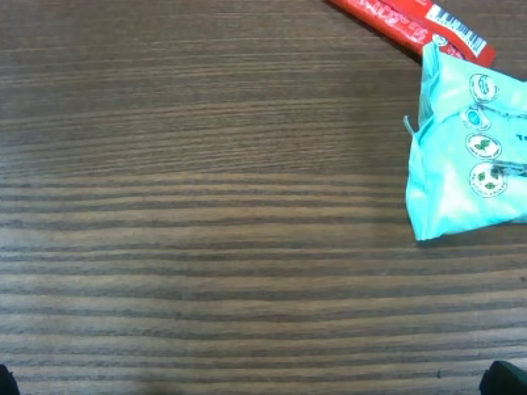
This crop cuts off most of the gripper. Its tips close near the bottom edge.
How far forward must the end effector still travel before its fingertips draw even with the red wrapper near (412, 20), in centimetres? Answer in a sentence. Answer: That'd be 16.0 cm.
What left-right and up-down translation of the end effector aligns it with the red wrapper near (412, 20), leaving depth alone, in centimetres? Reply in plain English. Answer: 7.4 cm to the right and 7.6 cm up, then it's aligned.
